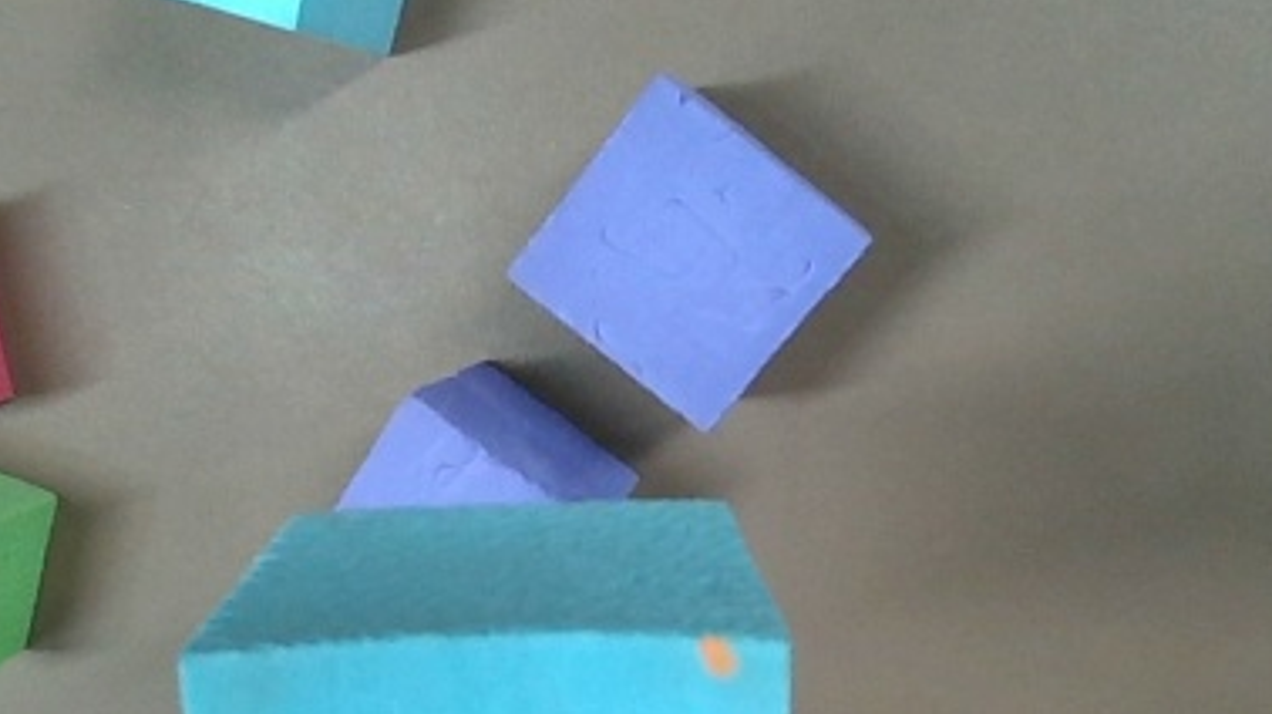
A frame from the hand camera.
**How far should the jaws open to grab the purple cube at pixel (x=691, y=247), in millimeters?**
about 61 mm

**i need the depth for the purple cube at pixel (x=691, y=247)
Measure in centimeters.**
about 30 cm

